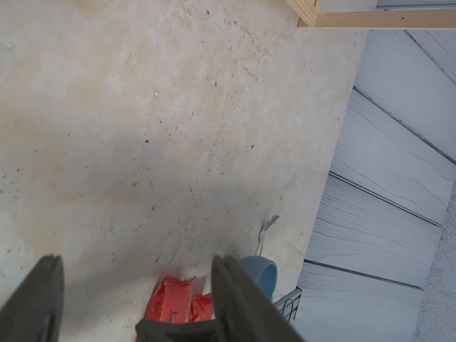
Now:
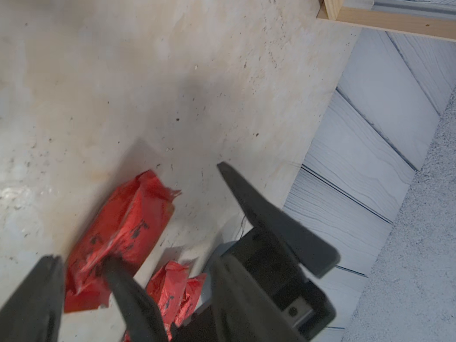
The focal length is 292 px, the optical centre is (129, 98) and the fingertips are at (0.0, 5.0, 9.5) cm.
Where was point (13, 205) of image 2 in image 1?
out of view
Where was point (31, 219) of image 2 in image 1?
[12, 237]
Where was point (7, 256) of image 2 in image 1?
out of view
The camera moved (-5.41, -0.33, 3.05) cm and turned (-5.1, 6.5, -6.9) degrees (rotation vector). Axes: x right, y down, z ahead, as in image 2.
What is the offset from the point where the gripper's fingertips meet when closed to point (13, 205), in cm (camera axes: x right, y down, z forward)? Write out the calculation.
Match in image 1: out of view, so can't triangulate
Estimated depth ≈ 14.3 cm
Right of the camera ≈ -5.7 cm
Down from the camera ≈ 4.9 cm
Offset = (right, down, depth) − fingertips = (-5.7, 4.9, 14.3) − (0.0, 5.0, 9.5) = (-5.7, -0.1, 4.8) cm
Between the fingers? no
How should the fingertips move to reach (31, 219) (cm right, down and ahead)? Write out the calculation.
Match in image 1: (12, 237)
Lens distortion: small
Corrected for the turn = (12, 237) rotated by (5.1, -6.5, 6.9) degrees = (-38, 196)
Shift in x = -38 − 31 = -69 px
Pixels from centre = -38 − 129 = -167 px
Depth = (focal length × move right − pixels from centre × move ahead) ÷ shift = (292 × (-5.41) − (-167) × 3.05) ÷ (-69) = (-1579.72 − (-509.35)) ÷ (-69) = -1070.37 ÷ (-69) = 15.5 cm
Right of the camera ≈ -5.2 cm
Down from the camera ≈ 6.0 cm
Offset = (right, down, depth) − fingertips = (-5.2, 6.0, 15.5) − (0.0, 5.0, 9.5) = (-5.2, 1.0, 6.0) cm
Between the fingers? no
